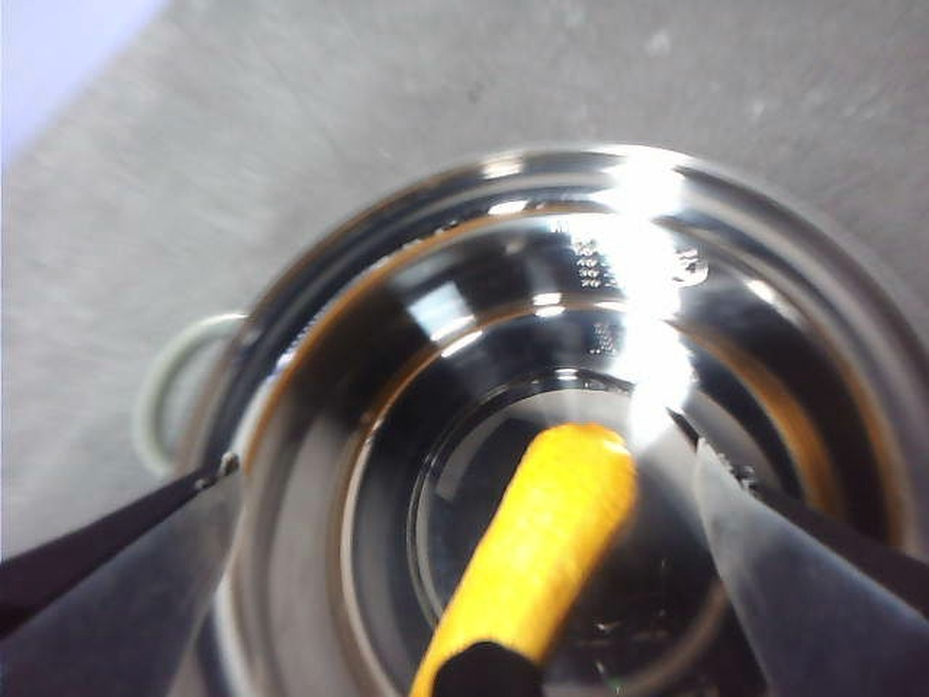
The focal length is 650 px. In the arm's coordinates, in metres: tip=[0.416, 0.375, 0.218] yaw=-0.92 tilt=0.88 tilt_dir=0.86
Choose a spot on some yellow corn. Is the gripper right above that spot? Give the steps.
Yellow corn: pixel (539, 552)
Going straight down, the gripper lands at: (544, 561)
Error right in the picture ≈ -0.002 m
Error up in the picture ≈ 0.003 m
Picture right, in the arm's axes = (cos(yaw), sin(yaw)) = (cos(-0.92), sin(-0.92)) = (0.606, -0.796)
Picture up, in the arm's axes = (-sin(yaw), cos(yaw)) = (0.796, 0.606)
Move = error right · picture right + error up · picture up = -0.002 · (0.606, -0.796) + 0.003 · (0.796, 0.606) = (0.001, 0.003) m
New position = tip + move = (0.416, 0.375) + (0.001, 0.003) = (0.417, 0.378) m
Length of the move = √(0.001² + 0.003²) = 0.003 m
Lined up (within 0.02 m)? 0.003 < 0.02, so yes
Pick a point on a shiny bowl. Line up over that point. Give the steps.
Shiny bowl: pixel (291, 334)
Going straight down, the gripper lands at: (544, 561)
Error right in the picture ≈ -0.084 m
Error up in the picture ≈ 0.074 m
Picture right, in the arm's axes = (cos(yaw), sin(yaw)) = (cos(-0.92), sin(-0.92)) = (0.606, -0.796)
Picture up, in the arm's axes = (-sin(yaw), cos(yaw)) = (0.796, 0.606)
Move = error right · picture right + error up · picture up = -0.084 · (0.606, -0.796) + 0.074 · (0.796, 0.606) = (0.008, 0.112) m
New position = tip + move = (0.416, 0.375) + (0.008, 0.112) = (0.424, 0.487) m
Length of the move = √(0.008² + 0.112²) = 0.112 m
Lined up before the move (within 0.02 m)? 0.112 ≥ 0.02, so no
